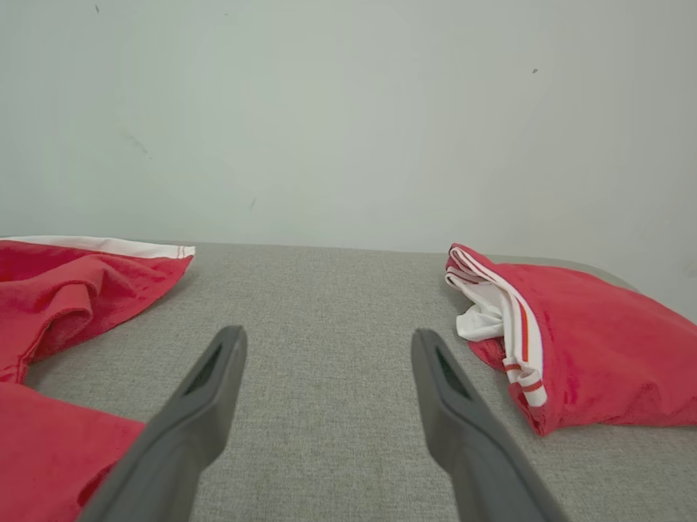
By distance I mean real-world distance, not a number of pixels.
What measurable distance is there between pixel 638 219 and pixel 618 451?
550 mm

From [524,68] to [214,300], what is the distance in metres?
0.502

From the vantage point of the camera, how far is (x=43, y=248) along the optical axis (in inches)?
11.96

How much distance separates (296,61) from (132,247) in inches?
13.57

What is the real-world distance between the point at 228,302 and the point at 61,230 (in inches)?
18.69

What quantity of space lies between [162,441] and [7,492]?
0.535ft

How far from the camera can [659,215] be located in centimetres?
66.4

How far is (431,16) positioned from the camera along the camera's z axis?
1.773 ft

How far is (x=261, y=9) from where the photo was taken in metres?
0.530

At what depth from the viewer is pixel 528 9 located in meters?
0.542

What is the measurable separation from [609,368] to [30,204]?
749 mm

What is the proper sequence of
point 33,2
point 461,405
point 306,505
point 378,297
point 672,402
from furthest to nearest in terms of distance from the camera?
point 33,2 > point 378,297 > point 672,402 > point 306,505 > point 461,405

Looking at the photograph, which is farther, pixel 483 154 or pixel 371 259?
pixel 483 154

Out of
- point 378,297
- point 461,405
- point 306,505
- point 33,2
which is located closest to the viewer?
point 461,405

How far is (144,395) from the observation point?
0.232m

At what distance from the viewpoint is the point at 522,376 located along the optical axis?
0.769 ft

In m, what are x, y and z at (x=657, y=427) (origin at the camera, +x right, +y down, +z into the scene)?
(0.187, 0.101, 0.253)

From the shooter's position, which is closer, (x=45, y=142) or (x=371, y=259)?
(x=371, y=259)

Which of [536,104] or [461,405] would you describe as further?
[536,104]

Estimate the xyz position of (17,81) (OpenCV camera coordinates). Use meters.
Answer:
(-0.445, -0.243, 0.548)

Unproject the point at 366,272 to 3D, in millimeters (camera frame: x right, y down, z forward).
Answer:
(16, 12, 396)

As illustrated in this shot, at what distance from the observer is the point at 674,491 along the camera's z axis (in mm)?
215

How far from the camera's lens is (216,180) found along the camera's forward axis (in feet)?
2.017
